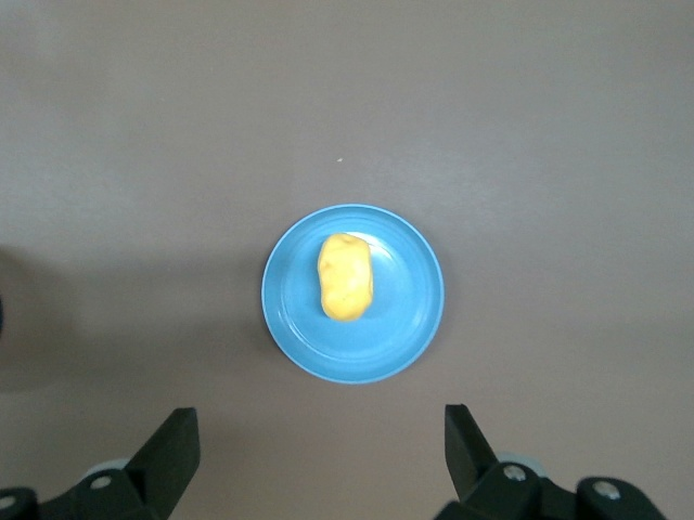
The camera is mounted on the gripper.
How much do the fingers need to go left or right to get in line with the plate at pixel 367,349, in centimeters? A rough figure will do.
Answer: Should be 3cm right.
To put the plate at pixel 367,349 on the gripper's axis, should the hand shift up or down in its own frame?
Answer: You'd move down.
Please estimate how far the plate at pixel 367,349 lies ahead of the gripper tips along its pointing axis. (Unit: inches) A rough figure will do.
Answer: Something like 12in.
